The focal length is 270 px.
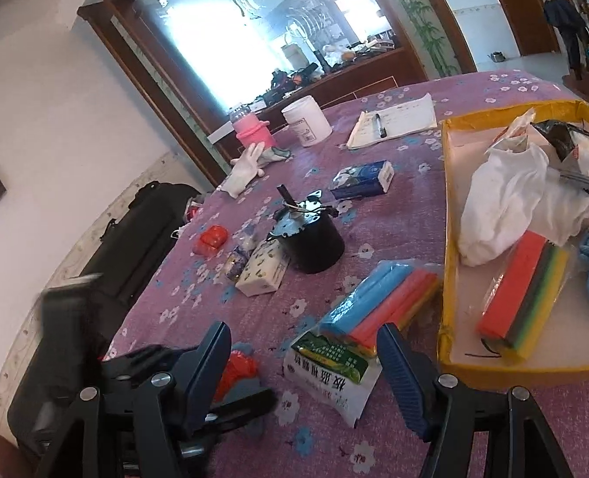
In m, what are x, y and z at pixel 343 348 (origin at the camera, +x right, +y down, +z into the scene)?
(0.032, 0.071, 0.163)

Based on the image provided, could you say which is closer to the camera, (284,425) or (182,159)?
(284,425)

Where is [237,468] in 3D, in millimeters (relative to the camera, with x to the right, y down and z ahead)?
(-46, 173, 145)

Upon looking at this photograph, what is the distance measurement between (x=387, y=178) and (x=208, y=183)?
1844 millimetres

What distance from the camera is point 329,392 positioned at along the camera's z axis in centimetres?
15.0

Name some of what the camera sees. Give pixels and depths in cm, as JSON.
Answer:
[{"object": "white cloth bag", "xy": [504, 199], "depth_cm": 14.8}]

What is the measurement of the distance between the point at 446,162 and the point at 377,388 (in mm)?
208

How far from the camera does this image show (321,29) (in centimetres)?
107.5

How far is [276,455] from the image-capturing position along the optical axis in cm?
14.3

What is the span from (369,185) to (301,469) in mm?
296

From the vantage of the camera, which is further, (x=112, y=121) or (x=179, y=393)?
(x=112, y=121)

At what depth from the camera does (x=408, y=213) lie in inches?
10.29

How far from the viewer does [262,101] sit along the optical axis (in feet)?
4.317

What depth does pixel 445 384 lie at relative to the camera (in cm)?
6.5

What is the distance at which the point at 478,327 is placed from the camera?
4.74 inches

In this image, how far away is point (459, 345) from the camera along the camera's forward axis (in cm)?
13.6

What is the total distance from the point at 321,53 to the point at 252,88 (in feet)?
1.794
